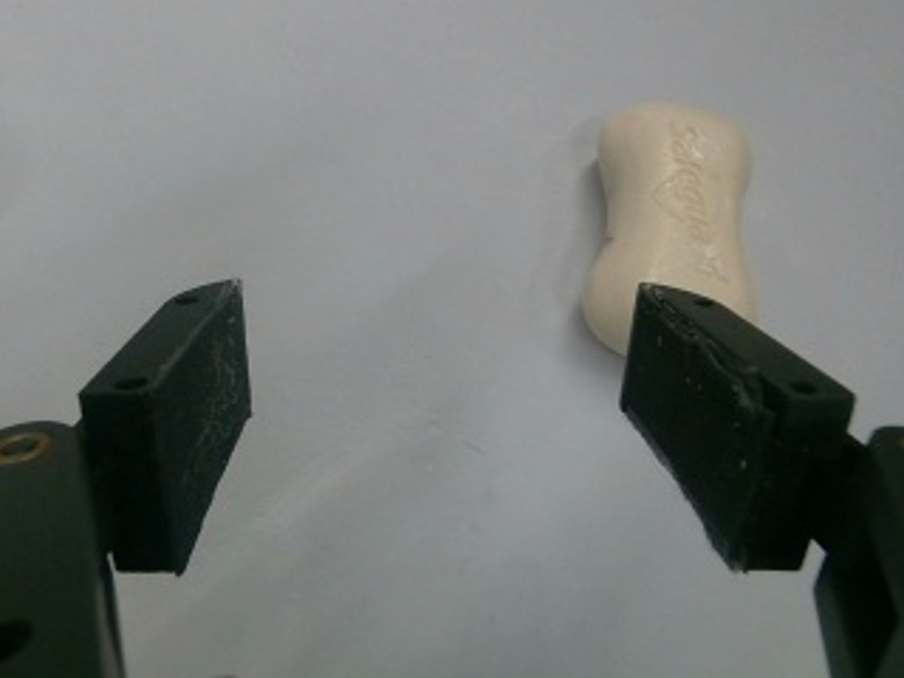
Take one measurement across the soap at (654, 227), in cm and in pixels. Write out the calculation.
Physical span ~ 3.9 cm
Edge pixels: (605, 230), (740, 224)
Span in pixels = sqrt((740 - 605)**2 + (230 - 224)**2) = 135 px
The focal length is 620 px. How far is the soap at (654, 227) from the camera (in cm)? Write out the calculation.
Depth = focal length * physical span / span in pixels = 620 * 3.9 / 135 = 17.9 cm
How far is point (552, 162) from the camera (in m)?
0.224
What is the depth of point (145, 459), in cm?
7.4
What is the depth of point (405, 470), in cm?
17.5
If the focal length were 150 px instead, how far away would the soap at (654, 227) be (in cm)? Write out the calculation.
Depth = focal length * physical span / span in pixels = 150 * 3.9 / 135 = 4.3 cm
